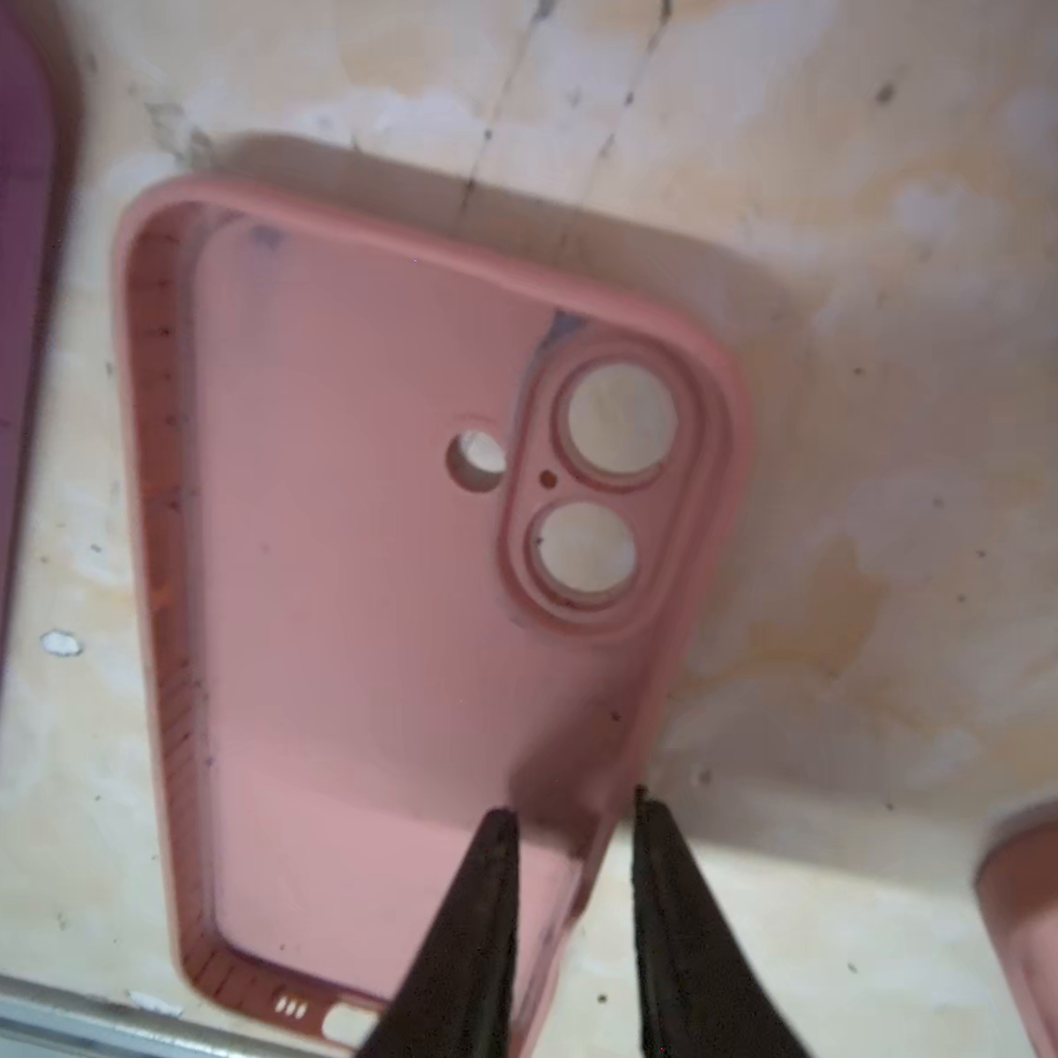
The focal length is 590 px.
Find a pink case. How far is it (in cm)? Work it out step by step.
Location: (385, 681)
Edges: (138, 568), (662, 719)
Size in the image = √((662 − 138)² + (719 − 568)²) = 545 px
Actual size ≈ 8.0 cm
Depth = focal length × actual size ÷ size in the image = 590 × 8.0 ÷ 545 = 8.7 cm
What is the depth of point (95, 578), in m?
0.097
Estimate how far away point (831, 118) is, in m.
0.061
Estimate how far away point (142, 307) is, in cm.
7.2
